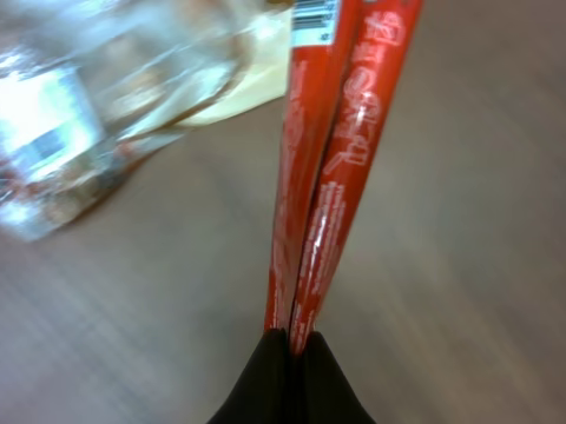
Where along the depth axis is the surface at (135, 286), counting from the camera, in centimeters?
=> 23 centimeters
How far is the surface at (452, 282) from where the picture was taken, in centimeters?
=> 22 centimeters
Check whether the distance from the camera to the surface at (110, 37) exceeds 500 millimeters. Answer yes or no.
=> No
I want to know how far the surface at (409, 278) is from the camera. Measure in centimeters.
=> 22 centimeters
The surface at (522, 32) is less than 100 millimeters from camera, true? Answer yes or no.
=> No
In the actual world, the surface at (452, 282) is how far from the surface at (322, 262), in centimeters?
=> 17 centimeters
